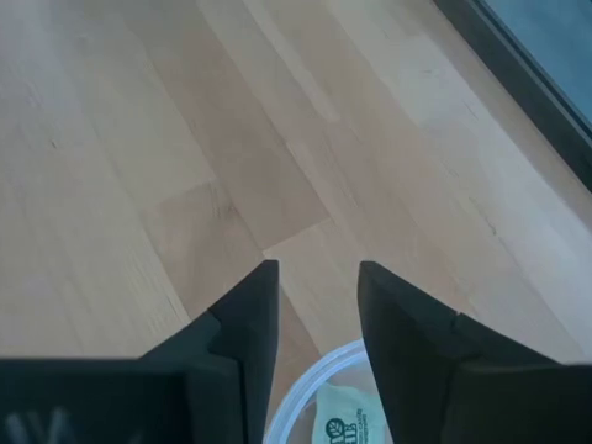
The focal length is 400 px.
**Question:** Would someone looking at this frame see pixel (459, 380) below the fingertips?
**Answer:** Yes.

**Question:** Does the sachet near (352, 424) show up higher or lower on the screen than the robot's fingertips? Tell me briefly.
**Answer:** The sachet near (352, 424) is lower in the image.

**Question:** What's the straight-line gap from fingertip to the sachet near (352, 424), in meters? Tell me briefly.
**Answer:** About 0.107 m from the sachet near (352, 424).

